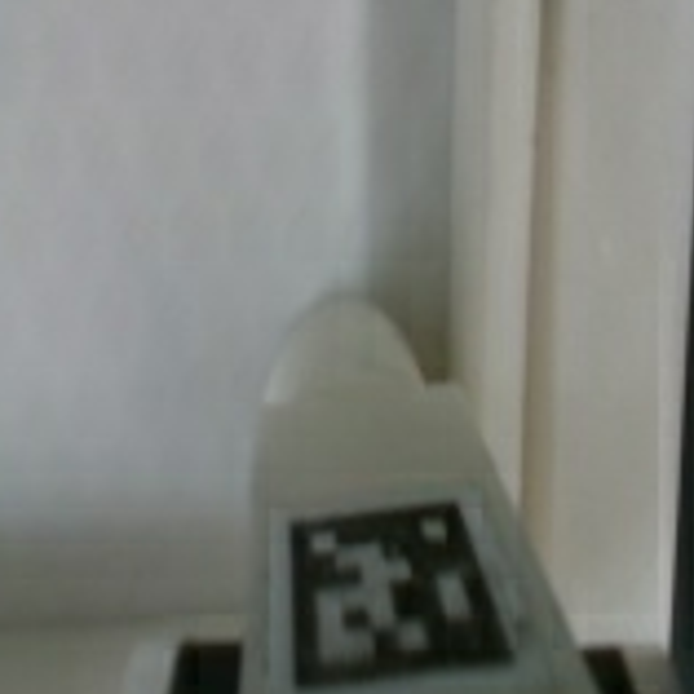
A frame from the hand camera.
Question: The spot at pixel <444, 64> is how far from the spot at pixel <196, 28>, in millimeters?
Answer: approx. 43 mm

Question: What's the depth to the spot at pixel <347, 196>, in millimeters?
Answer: approx. 125 mm

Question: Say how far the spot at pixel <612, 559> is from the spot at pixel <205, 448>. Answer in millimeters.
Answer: approx. 71 mm

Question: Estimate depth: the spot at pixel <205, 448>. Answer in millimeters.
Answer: approx. 130 mm

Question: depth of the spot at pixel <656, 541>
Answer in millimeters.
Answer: approx. 110 mm

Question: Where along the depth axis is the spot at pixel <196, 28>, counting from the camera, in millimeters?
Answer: approx. 119 mm

